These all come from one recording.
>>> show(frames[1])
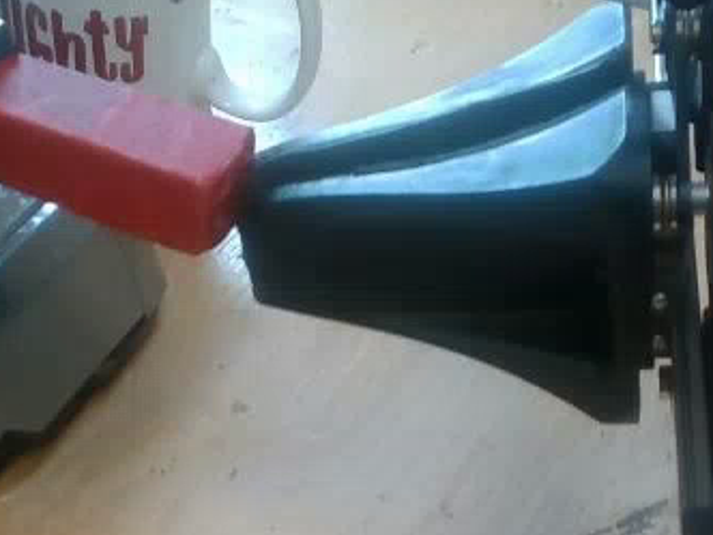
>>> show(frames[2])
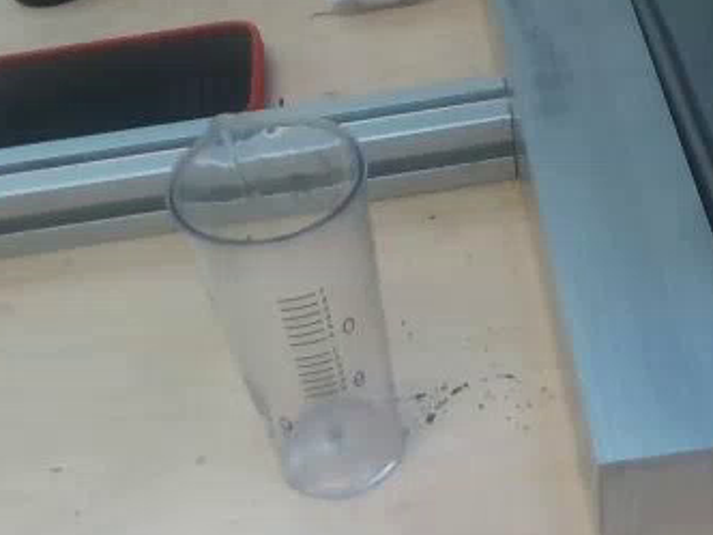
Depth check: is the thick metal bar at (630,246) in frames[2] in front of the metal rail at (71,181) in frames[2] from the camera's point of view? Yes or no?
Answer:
yes
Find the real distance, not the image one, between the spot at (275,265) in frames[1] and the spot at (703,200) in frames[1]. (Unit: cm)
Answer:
roughly 7.1 cm
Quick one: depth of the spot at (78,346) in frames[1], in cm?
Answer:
roughly 36.5 cm
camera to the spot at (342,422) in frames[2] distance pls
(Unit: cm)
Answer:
roughly 38.3 cm
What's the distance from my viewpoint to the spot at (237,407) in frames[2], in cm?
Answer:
roughly 44.2 cm
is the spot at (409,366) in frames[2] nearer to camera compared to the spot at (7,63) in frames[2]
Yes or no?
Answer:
yes
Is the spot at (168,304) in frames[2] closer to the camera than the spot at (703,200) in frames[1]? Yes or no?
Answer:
no
